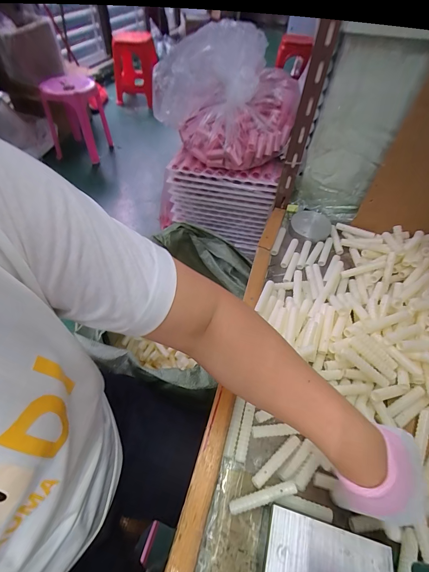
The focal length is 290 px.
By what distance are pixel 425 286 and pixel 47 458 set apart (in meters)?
0.59

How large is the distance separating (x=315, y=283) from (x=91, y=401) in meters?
0.42

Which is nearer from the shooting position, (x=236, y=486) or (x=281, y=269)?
(x=236, y=486)

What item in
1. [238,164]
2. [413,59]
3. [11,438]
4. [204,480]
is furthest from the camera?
[238,164]

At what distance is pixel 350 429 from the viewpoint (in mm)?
258

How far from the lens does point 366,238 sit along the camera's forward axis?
0.60 meters

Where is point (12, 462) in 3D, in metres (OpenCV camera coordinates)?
(-0.141, 0.124, 0.202)

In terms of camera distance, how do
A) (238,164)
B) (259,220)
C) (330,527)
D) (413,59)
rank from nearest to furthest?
(330,527), (413,59), (238,164), (259,220)

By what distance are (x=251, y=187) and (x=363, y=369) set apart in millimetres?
482

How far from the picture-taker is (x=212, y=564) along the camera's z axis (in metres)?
0.31

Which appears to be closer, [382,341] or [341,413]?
[341,413]

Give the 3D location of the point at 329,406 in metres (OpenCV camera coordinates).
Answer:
(0.106, 0.111, 0.265)

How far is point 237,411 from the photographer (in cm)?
39.3

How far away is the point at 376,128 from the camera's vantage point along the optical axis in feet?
1.82

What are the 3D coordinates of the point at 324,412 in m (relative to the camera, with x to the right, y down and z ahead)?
(0.100, 0.115, 0.262)

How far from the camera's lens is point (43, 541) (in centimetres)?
29.1

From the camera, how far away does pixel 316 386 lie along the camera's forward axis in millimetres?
274

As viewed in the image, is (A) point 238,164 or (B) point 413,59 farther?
(A) point 238,164

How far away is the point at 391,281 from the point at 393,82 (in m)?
0.39

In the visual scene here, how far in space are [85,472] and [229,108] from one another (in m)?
0.78

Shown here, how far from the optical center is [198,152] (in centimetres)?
69.8

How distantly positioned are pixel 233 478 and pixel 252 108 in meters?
0.72

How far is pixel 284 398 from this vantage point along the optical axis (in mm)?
267
